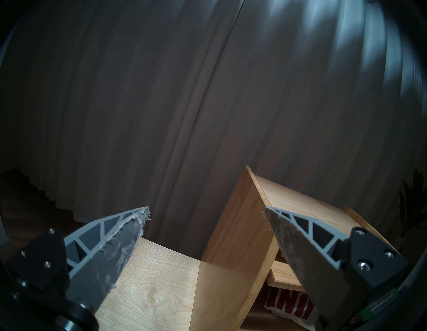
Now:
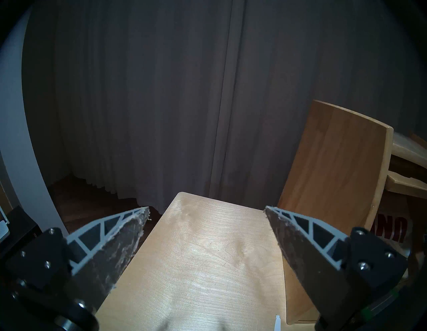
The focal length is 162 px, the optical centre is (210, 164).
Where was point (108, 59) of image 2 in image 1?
[81, 65]
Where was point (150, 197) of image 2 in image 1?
[88, 214]
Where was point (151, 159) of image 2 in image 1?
[96, 175]
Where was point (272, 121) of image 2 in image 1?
[221, 165]
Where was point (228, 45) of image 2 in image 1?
[195, 88]
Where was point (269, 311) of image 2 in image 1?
out of view
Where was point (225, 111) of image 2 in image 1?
[181, 147]
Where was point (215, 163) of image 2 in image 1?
[161, 194]
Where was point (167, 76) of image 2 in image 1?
[132, 99]
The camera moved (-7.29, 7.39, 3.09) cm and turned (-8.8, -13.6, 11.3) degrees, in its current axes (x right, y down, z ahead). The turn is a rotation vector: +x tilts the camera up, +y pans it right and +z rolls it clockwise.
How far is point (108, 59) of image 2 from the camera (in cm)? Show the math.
Same point in image 1: (81, 65)
Lens distortion: too large to triangulate
Depth ≈ 100.4 cm
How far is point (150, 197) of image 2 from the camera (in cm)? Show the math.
Same point in image 1: (88, 214)
Lens distortion: too large to triangulate
Depth ≈ 145.9 cm
